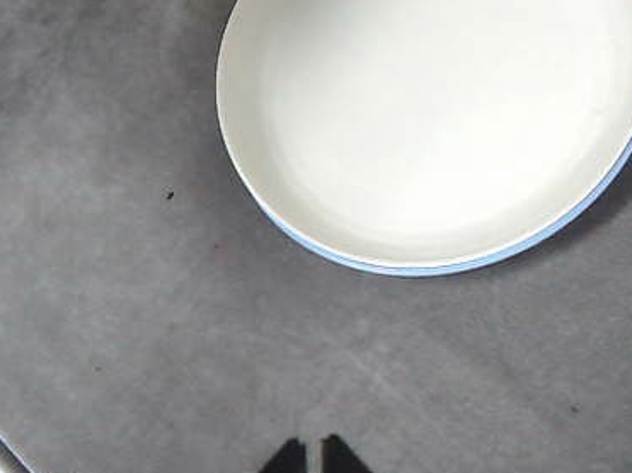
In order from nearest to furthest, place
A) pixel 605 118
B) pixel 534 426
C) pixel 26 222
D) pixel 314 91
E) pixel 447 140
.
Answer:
pixel 534 426
pixel 605 118
pixel 447 140
pixel 314 91
pixel 26 222

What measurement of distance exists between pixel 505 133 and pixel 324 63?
4.09 inches

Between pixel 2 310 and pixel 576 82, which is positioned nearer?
pixel 576 82

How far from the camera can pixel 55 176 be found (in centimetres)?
44.3

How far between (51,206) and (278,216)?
5.84 inches

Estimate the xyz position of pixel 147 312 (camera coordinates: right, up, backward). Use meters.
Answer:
(-0.087, -0.039, -0.394)

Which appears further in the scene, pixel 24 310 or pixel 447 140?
pixel 24 310

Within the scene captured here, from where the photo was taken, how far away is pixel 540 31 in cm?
37.9

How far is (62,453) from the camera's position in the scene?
1.240 feet

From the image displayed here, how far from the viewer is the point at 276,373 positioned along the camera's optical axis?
363 millimetres

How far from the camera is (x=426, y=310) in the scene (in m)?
0.354

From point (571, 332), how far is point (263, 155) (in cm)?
17.0

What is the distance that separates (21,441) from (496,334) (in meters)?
0.243

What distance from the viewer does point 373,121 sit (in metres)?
0.390

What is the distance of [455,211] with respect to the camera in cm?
35.9

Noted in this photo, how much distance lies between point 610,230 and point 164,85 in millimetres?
254

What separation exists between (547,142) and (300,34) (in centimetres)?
14.5

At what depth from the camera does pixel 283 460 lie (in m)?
0.109

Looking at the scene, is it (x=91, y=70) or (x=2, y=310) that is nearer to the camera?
(x=2, y=310)

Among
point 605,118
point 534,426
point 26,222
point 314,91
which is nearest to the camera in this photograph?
point 534,426

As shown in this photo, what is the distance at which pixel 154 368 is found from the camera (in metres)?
0.382

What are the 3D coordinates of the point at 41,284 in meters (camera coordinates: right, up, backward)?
(-0.150, -0.027, -0.418)

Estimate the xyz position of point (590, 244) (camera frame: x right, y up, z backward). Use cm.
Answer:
(12.2, -0.4, -34.3)
